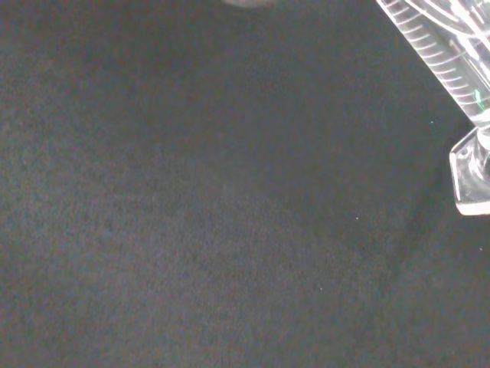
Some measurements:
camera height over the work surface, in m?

0.256 meters

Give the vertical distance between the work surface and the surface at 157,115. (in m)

0.000 meters

